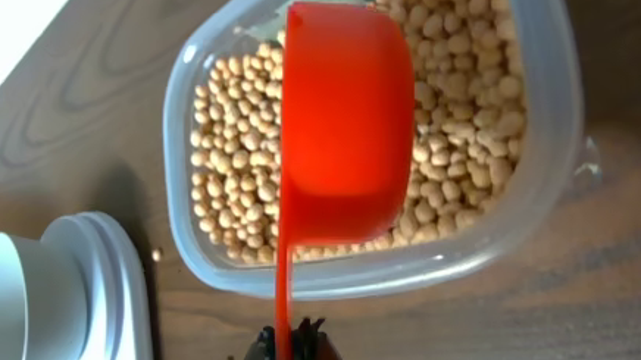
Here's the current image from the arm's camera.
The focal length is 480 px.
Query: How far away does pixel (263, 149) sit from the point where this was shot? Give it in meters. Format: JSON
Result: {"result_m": 0.201}
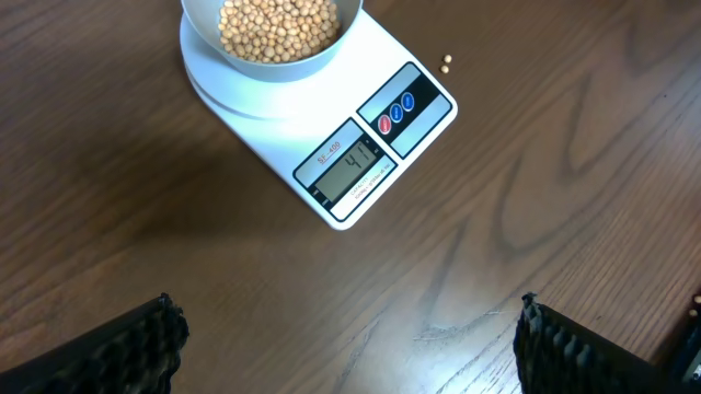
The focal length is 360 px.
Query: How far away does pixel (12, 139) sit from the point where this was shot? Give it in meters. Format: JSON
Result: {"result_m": 0.280}
